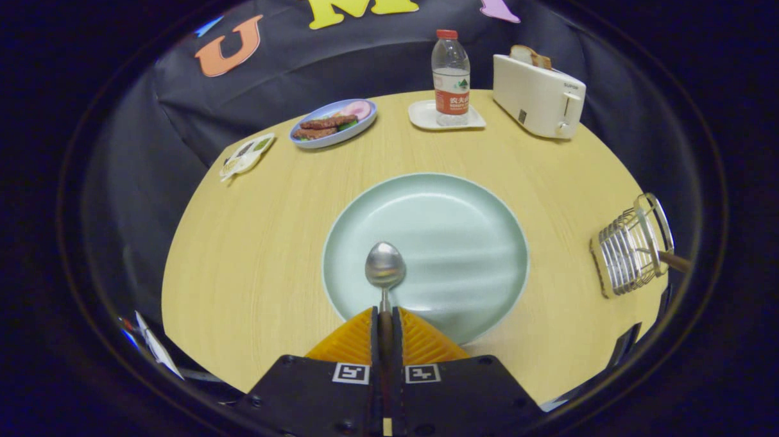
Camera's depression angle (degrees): 56
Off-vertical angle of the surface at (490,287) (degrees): 87
